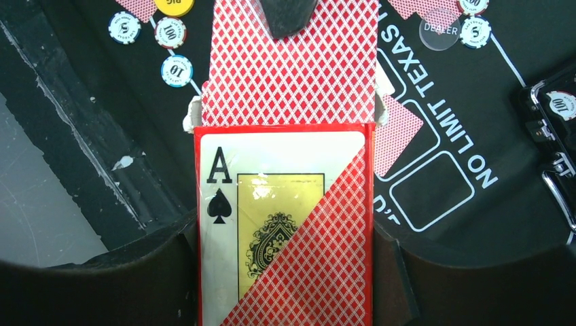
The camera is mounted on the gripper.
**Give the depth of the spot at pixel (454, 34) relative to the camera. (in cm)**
36.6 cm

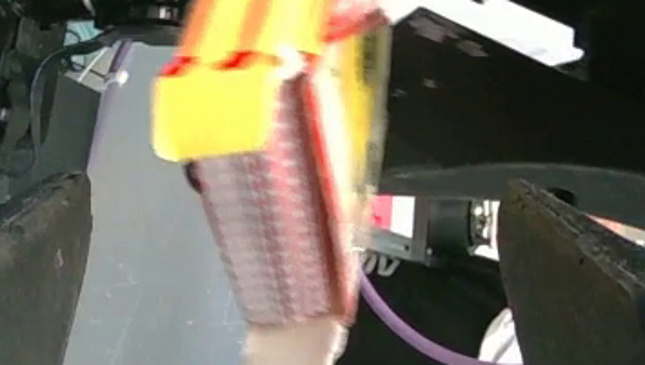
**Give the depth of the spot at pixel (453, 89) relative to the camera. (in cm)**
17.4 cm

